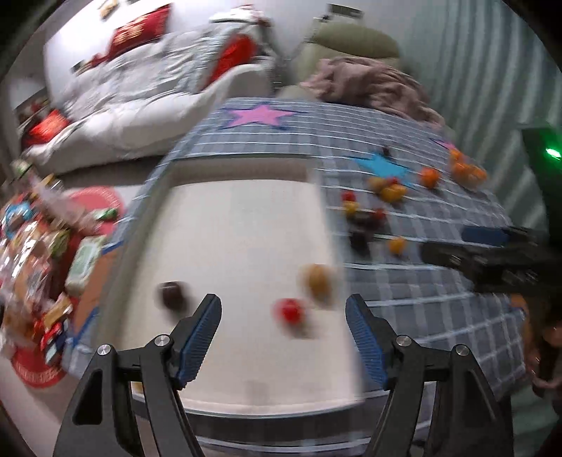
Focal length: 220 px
Which would the camera see as farther away: the dark plum-like fruit at (172,294) or the brown blanket at (369,84)? Answer in a sentence.
Answer:
The more distant is the brown blanket.
Which would the camera see as farther away: the red tomato at (290,311) or the white tray at (239,229)? Answer in a sentence.
Answer:
The more distant is the white tray.
Which would the camera see as farther away: the point at (314,57) or the tan round fruit at (318,281)? Answer in a sentence.
Answer:
The more distant is the point at (314,57).
Which would the camera see as farther away: the white sofa at (141,116) or the point at (441,121)? Answer in a sentence.
Answer:
The more distant is the white sofa at (141,116).
Which would the camera see as farther away: the point at (157,153) or the point at (305,311)? Answer in a sentence.
Answer:
The more distant is the point at (157,153).
Which would the camera see as farther away: the point at (393,301) or the point at (157,98)? Answer in a sentence.
Answer:
The more distant is the point at (157,98).
Is the point at (369,390) less than 220 mm out from the lens? (yes/no)
Answer:
Yes.
